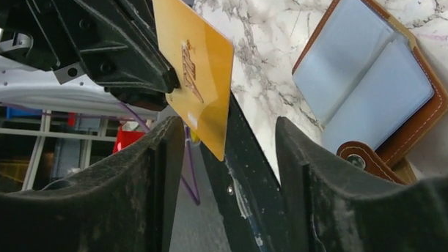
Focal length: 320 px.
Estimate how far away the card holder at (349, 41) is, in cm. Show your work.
Real size ≈ 9.5 cm
Edge pixels: (323, 132), (408, 30)
Size in the image = √((408 - 323)² + (132 - 30)²) = 133 px
Depth = focal length × real size / size in the image = 320 × 9.5 / 133 = 22.9 cm
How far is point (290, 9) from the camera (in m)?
0.346
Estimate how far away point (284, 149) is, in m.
0.126
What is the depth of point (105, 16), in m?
0.169
